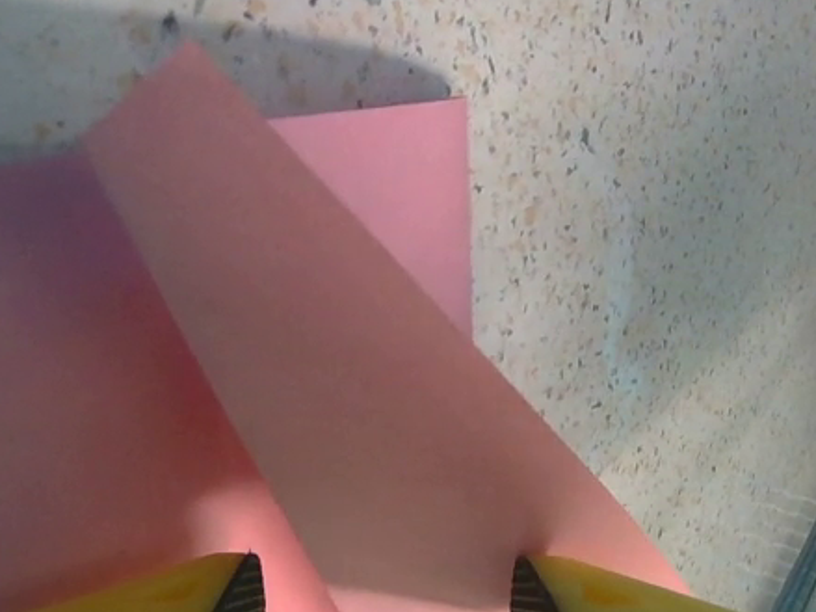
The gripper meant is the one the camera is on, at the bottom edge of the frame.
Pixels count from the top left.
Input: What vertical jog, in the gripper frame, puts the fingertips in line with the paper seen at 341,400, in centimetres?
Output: 2.2 centimetres up.
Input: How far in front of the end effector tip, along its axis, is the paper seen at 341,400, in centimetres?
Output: 1.1 centimetres.
